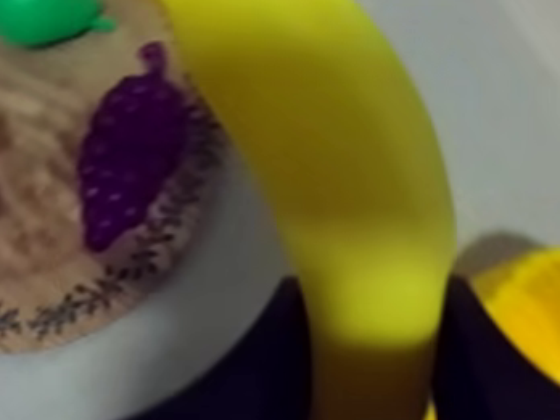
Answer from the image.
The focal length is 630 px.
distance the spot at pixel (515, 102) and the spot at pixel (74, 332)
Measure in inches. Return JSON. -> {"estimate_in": 14.5}
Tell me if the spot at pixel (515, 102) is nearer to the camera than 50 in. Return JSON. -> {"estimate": true}
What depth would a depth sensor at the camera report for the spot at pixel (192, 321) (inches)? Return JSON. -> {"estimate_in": 16.1}
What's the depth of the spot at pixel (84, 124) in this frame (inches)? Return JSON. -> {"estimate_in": 16.0}
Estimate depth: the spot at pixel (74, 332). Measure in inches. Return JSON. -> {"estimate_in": 15.2}
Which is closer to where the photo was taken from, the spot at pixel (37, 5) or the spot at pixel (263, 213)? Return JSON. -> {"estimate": "spot at pixel (37, 5)"}
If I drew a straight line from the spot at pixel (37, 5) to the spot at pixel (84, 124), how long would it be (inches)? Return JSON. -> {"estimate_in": 3.4}
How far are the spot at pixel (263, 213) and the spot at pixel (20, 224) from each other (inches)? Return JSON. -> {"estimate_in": 6.6}
